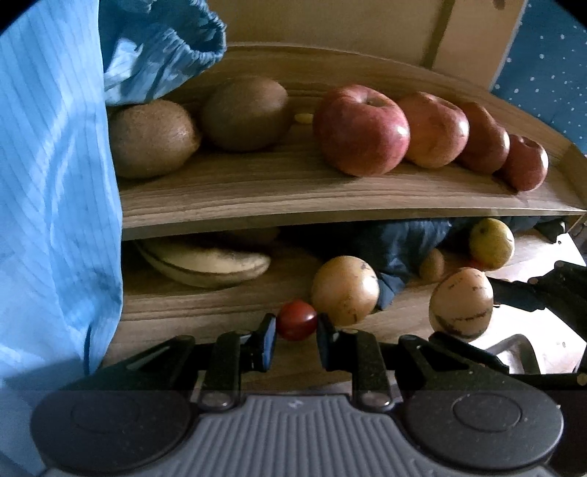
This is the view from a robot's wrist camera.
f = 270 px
Of the spot at pixel x=146, y=302 and the spot at pixel x=197, y=397, the lower depth value goes to the spot at pixel x=197, y=397.
Along the camera's viewing axis, the spot at pixel x=492, y=158 is 0.199 m out.
The spot at pixel x=114, y=181 sits 0.116 m from the camera.
The camera sees the spot at pixel x=136, y=174 at a depth of 0.149 m.
The spot at pixel x=365, y=270 has a depth from the camera of 0.186 m.
As the crow flies, the spot at pixel x=114, y=181 to the spot at pixel x=136, y=174 is 0.037 m.
From the look of it, the spot at pixel x=484, y=283 is 0.154 m from the camera.
